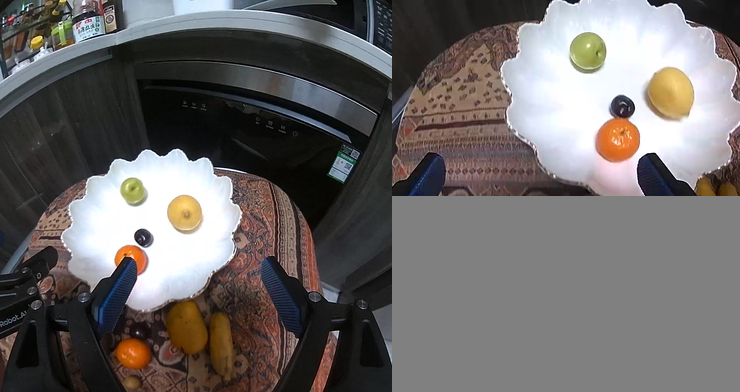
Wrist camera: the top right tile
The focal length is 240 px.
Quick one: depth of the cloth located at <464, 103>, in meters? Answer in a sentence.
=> Seen from the camera, the cloth located at <464, 103> lies at a depth of 0.319 m.
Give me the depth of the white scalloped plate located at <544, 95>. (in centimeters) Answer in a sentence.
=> From the lens, the white scalloped plate located at <544, 95> is about 29.1 cm away.
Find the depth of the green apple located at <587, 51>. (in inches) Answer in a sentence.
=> Relative to the camera, the green apple located at <587, 51> sits at a depth of 11.5 in.
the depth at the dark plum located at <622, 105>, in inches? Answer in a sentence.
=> Seen from the camera, the dark plum located at <622, 105> lies at a depth of 10.4 in.
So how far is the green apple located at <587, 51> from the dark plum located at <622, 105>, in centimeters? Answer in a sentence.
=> The distance of the green apple located at <587, 51> from the dark plum located at <622, 105> is about 7.7 cm.
